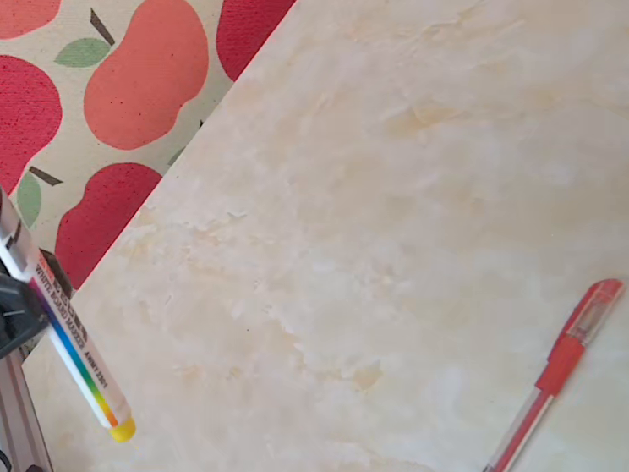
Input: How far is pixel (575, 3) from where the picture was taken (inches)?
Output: roughly 19.4 in
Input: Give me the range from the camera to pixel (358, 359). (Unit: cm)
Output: roughly 42.4 cm
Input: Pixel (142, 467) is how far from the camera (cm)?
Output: roughly 46.1 cm
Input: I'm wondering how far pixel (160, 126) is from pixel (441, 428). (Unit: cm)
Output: roughly 49.2 cm
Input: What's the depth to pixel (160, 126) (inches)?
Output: roughly 28.1 in
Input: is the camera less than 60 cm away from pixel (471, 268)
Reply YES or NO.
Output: YES
